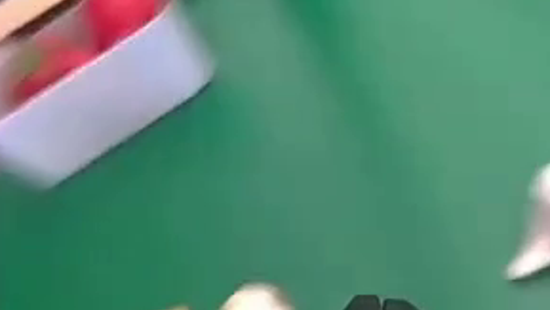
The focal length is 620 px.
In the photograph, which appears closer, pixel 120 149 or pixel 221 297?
pixel 221 297

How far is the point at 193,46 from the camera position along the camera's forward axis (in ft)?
1.693

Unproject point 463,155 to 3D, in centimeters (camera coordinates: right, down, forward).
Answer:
(12.2, 0.0, 39.2)

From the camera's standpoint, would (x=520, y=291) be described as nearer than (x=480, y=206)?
Yes

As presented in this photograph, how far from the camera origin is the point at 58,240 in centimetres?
50.9

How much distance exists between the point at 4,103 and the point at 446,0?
0.401 meters

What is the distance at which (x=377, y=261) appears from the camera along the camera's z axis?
373 millimetres

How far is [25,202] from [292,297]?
28.7cm

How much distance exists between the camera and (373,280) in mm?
368

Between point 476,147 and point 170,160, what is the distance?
0.242m

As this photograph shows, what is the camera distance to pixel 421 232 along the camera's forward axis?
0.372 meters

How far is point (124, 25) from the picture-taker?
0.486m

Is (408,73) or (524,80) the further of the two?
(408,73)

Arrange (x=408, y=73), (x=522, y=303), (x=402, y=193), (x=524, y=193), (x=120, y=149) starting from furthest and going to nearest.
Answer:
1. (x=120, y=149)
2. (x=408, y=73)
3. (x=402, y=193)
4. (x=524, y=193)
5. (x=522, y=303)

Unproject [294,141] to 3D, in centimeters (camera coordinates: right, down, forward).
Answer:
(1.5, -0.9, 46.2)

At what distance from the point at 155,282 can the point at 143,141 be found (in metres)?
0.141

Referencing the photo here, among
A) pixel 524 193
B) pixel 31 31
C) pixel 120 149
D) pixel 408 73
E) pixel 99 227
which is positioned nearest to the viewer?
pixel 524 193

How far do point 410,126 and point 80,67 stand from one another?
26.7 cm

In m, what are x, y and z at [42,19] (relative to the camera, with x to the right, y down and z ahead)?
(-0.246, -0.142, 0.700)

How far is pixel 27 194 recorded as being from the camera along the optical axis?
0.558 metres

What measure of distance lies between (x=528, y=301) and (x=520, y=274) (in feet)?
0.049

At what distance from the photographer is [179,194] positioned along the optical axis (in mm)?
479

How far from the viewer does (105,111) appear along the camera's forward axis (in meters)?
0.509
